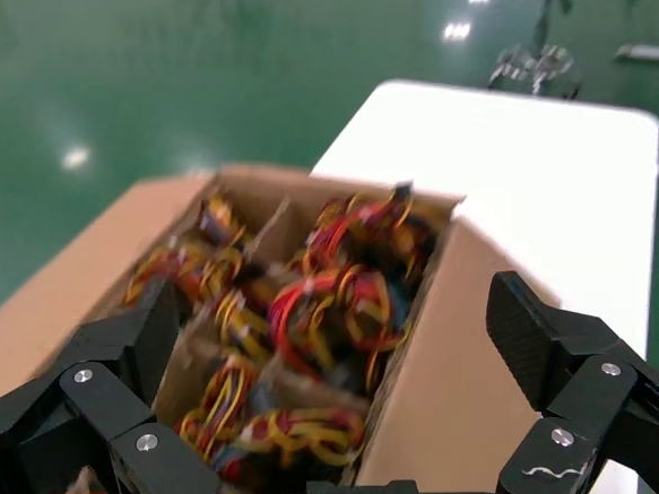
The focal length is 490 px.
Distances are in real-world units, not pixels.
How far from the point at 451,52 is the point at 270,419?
2.823 m

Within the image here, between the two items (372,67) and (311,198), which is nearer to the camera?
(311,198)

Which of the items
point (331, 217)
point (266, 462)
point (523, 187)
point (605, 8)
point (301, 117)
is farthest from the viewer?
point (605, 8)

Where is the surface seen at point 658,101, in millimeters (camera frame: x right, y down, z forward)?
(1409, -625, 2204)

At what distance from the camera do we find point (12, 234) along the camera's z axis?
1.890 meters

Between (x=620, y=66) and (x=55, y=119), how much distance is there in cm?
279.6

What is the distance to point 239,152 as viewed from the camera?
86.67 inches

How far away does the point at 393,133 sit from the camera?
1040 mm

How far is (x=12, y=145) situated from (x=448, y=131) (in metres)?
2.215

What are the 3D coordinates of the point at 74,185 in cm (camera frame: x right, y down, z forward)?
(-112.2, -26.8, 209.6)

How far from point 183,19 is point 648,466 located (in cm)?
367.3

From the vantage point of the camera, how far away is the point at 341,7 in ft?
10.762

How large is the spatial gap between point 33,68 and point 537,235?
3121mm

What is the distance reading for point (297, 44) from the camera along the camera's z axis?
2936 millimetres

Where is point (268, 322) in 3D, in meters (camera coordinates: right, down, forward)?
(-0.046, 0.057, 0.368)

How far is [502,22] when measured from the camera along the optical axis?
117.00 inches

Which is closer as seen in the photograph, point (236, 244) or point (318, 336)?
point (318, 336)

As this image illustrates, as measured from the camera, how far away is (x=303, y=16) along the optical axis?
10.513ft

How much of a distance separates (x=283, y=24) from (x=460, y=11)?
43.35 inches

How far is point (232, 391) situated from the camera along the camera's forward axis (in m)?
0.327

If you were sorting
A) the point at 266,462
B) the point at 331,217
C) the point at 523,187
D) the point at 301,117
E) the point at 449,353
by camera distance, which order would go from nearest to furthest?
the point at 266,462 < the point at 449,353 < the point at 331,217 < the point at 523,187 < the point at 301,117

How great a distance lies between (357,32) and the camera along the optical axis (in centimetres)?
299.7

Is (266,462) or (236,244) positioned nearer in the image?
(266,462)
